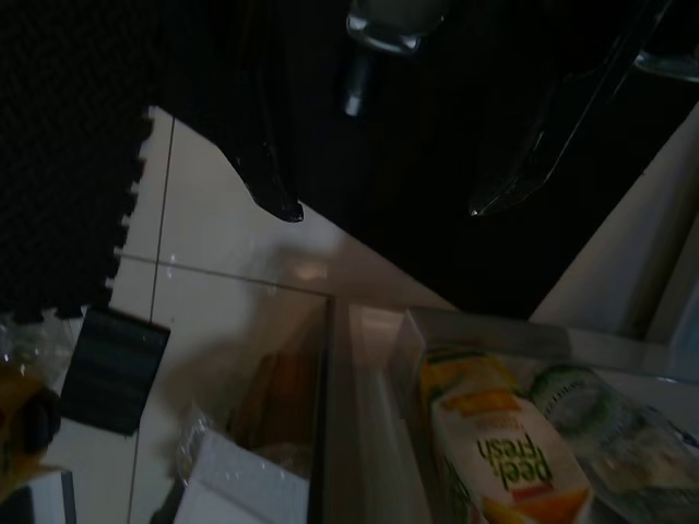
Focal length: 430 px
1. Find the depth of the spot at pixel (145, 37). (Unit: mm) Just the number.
565
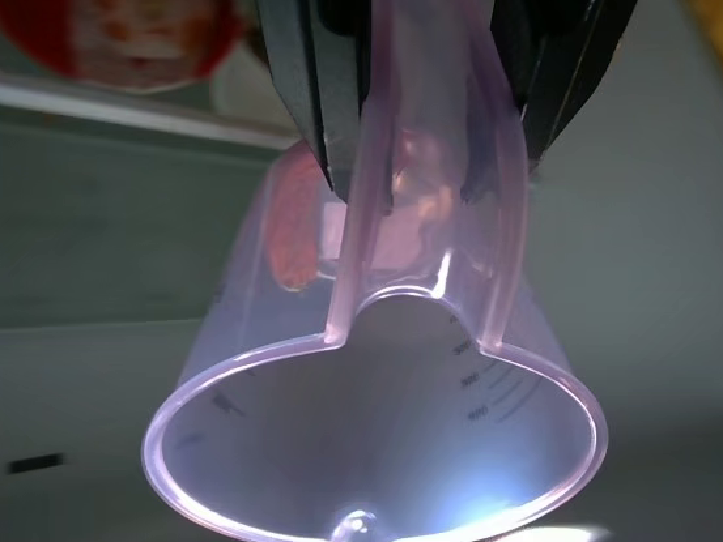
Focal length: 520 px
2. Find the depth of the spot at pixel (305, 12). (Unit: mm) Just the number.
62
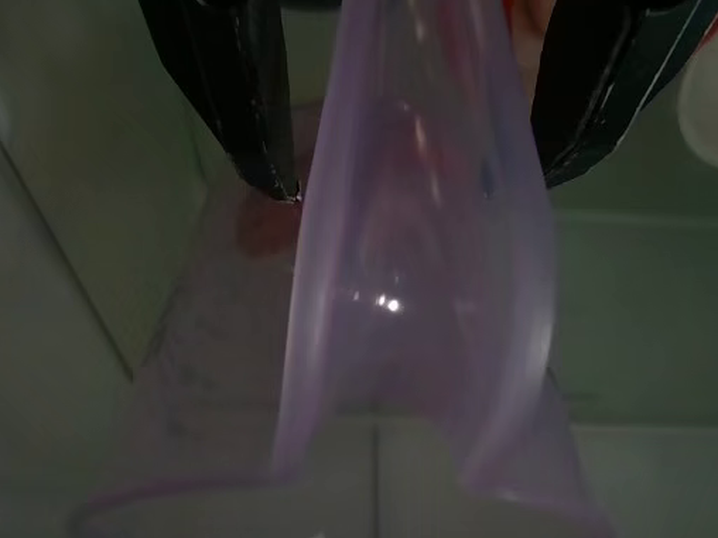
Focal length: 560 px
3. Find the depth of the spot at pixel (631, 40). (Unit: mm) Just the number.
67
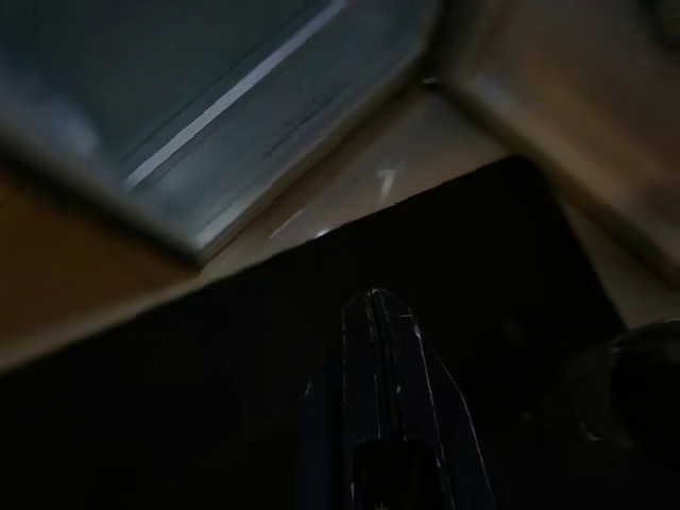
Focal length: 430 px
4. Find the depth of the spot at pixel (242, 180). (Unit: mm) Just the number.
566
